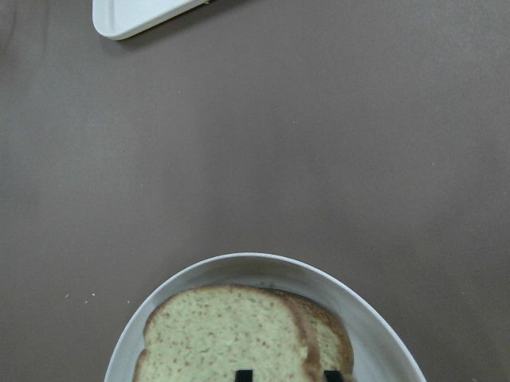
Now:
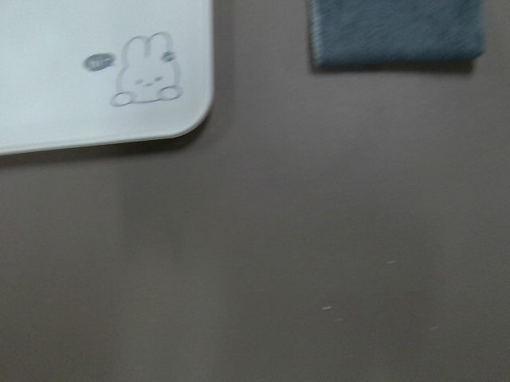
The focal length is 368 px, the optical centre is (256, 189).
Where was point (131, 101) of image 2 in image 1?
out of view
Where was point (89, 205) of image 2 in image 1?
[319, 17]
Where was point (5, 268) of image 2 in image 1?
[232, 107]
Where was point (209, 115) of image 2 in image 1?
out of view
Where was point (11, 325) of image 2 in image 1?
[250, 160]
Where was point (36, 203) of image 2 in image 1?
[255, 35]
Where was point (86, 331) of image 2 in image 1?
[345, 144]
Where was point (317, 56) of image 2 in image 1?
out of view
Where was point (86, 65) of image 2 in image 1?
out of view
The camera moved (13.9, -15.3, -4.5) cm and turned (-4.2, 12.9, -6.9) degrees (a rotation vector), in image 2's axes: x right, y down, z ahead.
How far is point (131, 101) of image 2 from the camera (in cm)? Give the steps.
Same point in image 1: out of view, so can't triangulate
Depth ≈ 31.2 cm
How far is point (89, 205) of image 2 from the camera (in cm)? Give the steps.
Same point in image 1: (319, 17)
Lens distortion: small
Corrected for the turn = (319, 17) rotated by (4.2, -12.9, 6.9) degrees = (259, -9)
Disparity in y = -9 − 205 = -214 px
Pixels from centre = -9 − 189 = -198 px
Depth = (focal length × move down − pixels from centre × move ahead) / disparity = (368 × (-15.3) − (-198) × (-4.5)) / (-214) = (-5630.4 − 891) / (-214) = -6521.4 / (-214) = 30.5 cm
